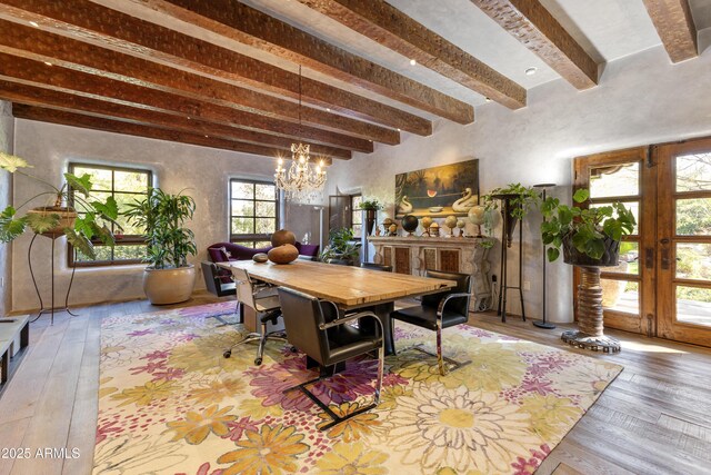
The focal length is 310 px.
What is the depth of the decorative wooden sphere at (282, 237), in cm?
370.5
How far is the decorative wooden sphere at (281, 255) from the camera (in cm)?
358.6
